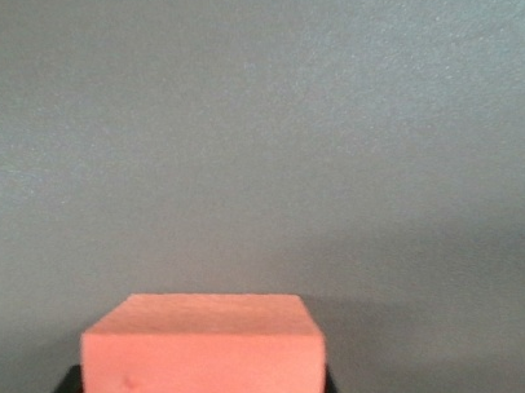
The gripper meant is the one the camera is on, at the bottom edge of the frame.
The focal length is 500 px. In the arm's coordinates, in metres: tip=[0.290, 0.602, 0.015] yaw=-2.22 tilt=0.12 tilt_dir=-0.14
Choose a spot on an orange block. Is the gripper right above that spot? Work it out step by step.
Orange block: pixel (201, 385)
Going straight down, the gripper lands at: (200, 381)
Error right in the picture ≈ 0.005 m
Error up in the picture ≈ 0.012 m
Picture right, in the arm's axes = (cos(yaw), sin(yaw)) = (cos(-2.22), sin(-2.22)) = (-0.605, -0.797)
Picture up, in the arm's axes = (-sin(yaw), cos(yaw)) = (0.797, -0.605)
Move = error right · picture right + error up · picture up = 0.005 · (-0.605, -0.797) + 0.012 · (0.797, -0.605) = (0.007, -0.011) m
Goal = tip + move = (0.290, 0.602) + (0.007, -0.011) = (0.297, 0.591) m
Length of the move = √(0.007² + (-0.011)²) = 0.013 m
Lined up (within 0.02 m)? 0.013 < 0.02, so yes
